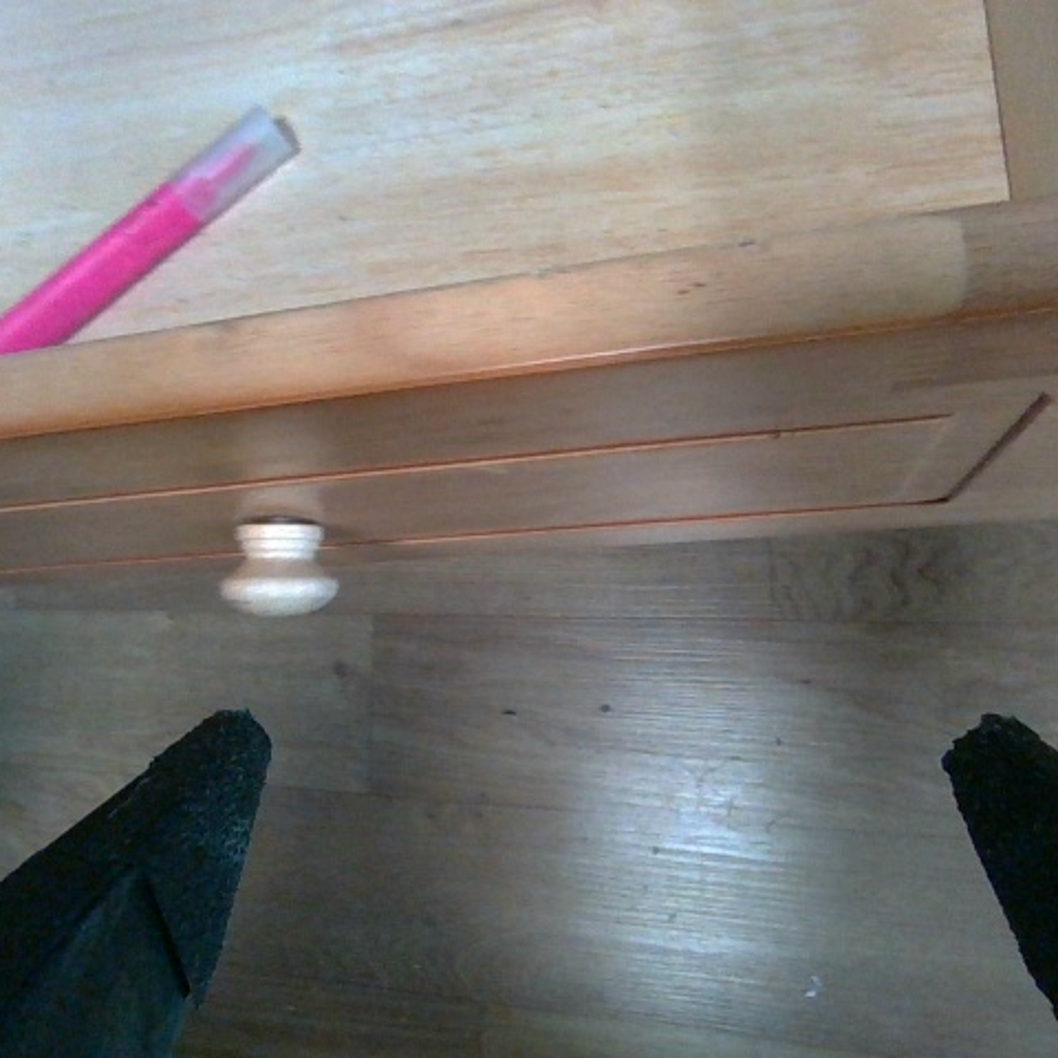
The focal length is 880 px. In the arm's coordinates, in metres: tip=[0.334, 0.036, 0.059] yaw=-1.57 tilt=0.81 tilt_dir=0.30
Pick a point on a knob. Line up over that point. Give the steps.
Knob: pixel (276, 565)
Spot straight below the gripper: (749, 753)
Error right in the image: about -0.086 m
Error up in the image: about 0.039 m
Image right, in the arm's axes = (cos(yaw), sin(yaw)) = (cos(-1.57), sin(-1.57)) = (0.001, -1.000)
Image up, in the arm's axes = (-sin(yaw), cos(yaw)) = (1.000, 0.001)
Move = error right * image right + error up * image up = -0.086 * (0.001, -1.000) + 0.039 * (1.000, 0.001) = (0.039, 0.086) m
New position = tip + move = (0.334, 0.036) + (0.039, 0.086) = (0.373, 0.122) m
Length of the move = sqrt(0.039^2 + 0.086^2) = 0.094 m
Lined up to begin with (within 0.02 m)? 0.094 >= 0.02, so no
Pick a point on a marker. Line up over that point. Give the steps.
Marker: pixel (122, 241)
Spot straight below the gripper: (749, 753)
Error right in the image: about -0.157 m
Error up in the image: about 0.143 m
Image right, in the arm's axes = (cos(yaw), sin(yaw)) = (cos(-1.57), sin(-1.57)) = (0.001, -1.000)
Image up, in the arm's axes = (-sin(yaw), cos(yaw)) = (1.000, 0.001)
Move = error right * image right + error up * image up = -0.157 * (0.001, -1.000) + 0.143 * (1.000, 0.001) = (0.143, 0.157) m
New position = tip + move = (0.334, 0.036) + (0.143, 0.157) = (0.477, 0.193) m
Length of the move = sqrt(0.143^2 + 0.157^2) = 0.212 m
Lined up to begin with (within 0.02 m)? 0.212 >= 0.02, so no
